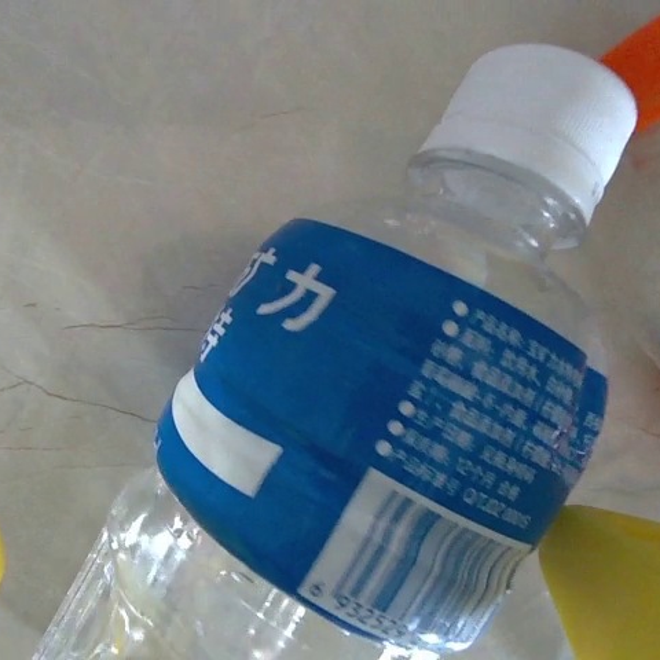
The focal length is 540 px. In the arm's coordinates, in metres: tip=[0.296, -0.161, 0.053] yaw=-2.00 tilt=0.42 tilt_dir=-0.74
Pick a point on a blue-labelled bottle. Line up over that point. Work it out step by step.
Blue-labelled bottle: pixel (384, 414)
Spot straight below the gripper: (270, 536)
Gap right in the image ~ 0.012 m
Gap up in the image ~ 0.024 m
Image right, in the arm's axes = (cos(yaw), sin(yaw)) = (cos(-2.00), sin(-2.00)) = (-0.416, -0.909)
Image up, in the arm's axes = (-sin(yaw), cos(yaw)) = (0.909, -0.416)
Move = gap right * image right + gap up * image up = 0.012 * (-0.416, -0.909) + 0.024 * (0.909, -0.416) = (0.017, -0.021) m
Target = tip + move = (0.296, -0.161) + (0.017, -0.021) = (0.313, -0.182) m
Distance to move = sqrt(0.017**2 + (-0.021)**2) = 0.027 m
Lined up before the move (within 0.02 m)? 0.027 >= 0.02, so no
